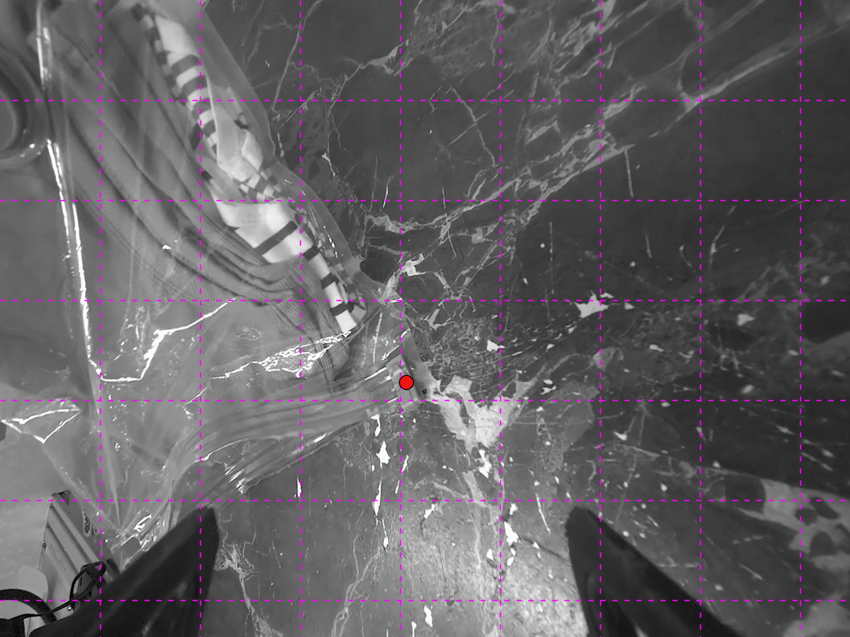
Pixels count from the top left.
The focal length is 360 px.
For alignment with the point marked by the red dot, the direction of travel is right.
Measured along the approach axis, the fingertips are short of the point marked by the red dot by 11.4 cm.
